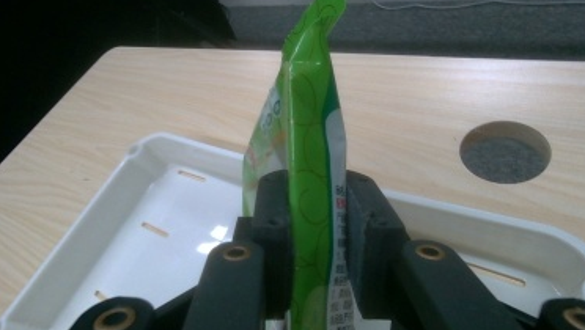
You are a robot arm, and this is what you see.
how much behind the green snack packet at (312, 151) is the white tray at (106, 245)
Give it in inches. Digits only.
7.6

Please tell me the depth of the spot at pixel (320, 87) as seen from the camera. Give it in inches. Digits only.
3.4

Does the spot at pixel (448, 41) fall at a range of less than 20 in from the camera? Write 1 for yes and 0 for no.
0

How far from the green snack packet at (312, 151) is the white tray at (106, 245)? Give it in inches. Digits only.
10.2

Along the viewing direction, how far away is the spot at pixel (445, 183)? Give it in inches. Digits only.
8.9

